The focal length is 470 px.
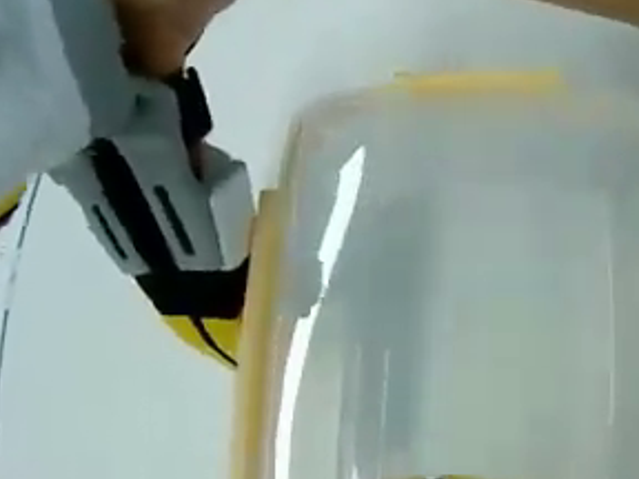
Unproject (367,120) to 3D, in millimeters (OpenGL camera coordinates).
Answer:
(25, 66, -253)

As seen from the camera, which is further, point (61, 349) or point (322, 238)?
point (61, 349)

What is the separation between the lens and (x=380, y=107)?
0.253m

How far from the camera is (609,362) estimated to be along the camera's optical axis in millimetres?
170

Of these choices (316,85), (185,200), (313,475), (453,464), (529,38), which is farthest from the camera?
(316,85)

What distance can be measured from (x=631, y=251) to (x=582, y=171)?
4.7 centimetres

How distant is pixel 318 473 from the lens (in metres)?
0.204

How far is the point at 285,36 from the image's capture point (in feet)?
0.988

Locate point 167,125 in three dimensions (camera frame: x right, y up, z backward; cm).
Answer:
(-4.4, 3.1, -12.4)

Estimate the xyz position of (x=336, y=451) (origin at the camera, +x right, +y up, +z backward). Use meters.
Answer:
(0.004, -0.098, -0.204)

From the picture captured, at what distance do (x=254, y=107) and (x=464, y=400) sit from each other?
0.690ft

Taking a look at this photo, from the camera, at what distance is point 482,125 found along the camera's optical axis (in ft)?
0.746

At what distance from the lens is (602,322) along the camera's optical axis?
17.7 centimetres

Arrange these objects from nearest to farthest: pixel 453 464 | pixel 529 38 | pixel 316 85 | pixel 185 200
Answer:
pixel 185 200, pixel 453 464, pixel 529 38, pixel 316 85

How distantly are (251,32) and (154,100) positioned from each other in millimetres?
224

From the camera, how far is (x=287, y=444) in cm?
21.4

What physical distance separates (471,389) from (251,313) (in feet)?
0.337

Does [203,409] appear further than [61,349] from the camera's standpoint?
No

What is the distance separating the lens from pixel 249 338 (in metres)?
0.159

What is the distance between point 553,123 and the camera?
0.214 m

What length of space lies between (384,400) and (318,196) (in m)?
0.110

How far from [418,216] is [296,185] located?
0.234ft

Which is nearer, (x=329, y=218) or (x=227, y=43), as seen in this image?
(x=329, y=218)
